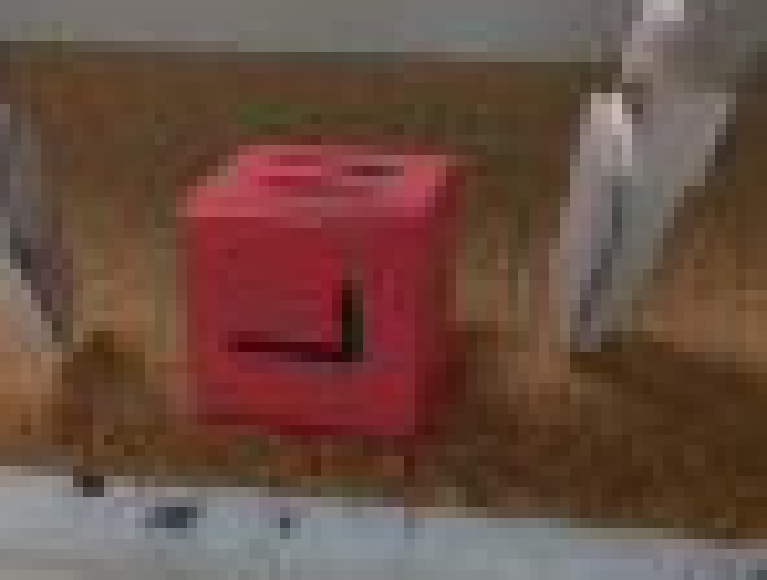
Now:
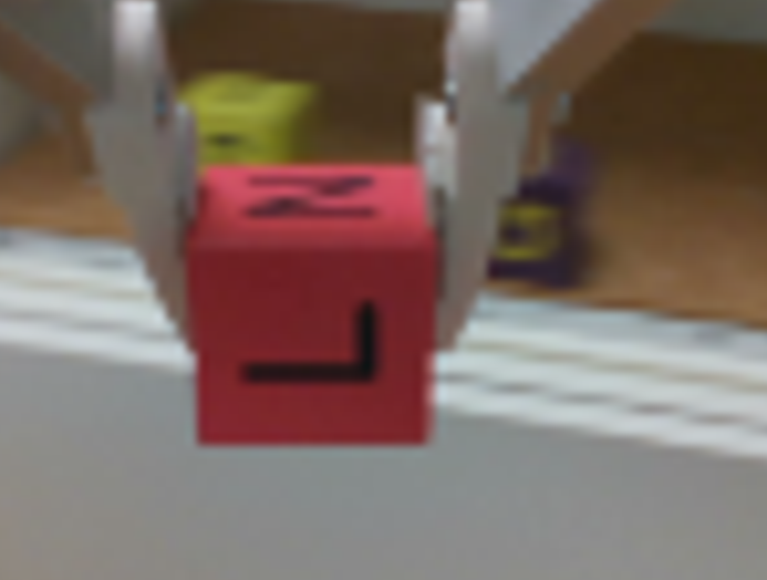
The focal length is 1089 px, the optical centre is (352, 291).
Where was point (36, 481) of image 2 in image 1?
out of view
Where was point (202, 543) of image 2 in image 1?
out of view
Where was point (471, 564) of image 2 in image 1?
out of view
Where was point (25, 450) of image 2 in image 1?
out of view
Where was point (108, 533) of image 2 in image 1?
out of view
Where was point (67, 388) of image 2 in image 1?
out of view
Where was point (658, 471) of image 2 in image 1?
out of view
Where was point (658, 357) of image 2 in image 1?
out of view
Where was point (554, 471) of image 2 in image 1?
out of view
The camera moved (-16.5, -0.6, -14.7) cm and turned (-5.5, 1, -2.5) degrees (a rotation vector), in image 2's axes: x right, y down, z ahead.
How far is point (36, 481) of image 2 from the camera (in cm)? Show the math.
Match in image 1: out of view, so can't triangulate
Estimated depth ≈ 33.3 cm
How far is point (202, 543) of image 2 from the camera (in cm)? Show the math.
Match in image 1: out of view, so can't triangulate
Estimated depth ≈ 33.2 cm
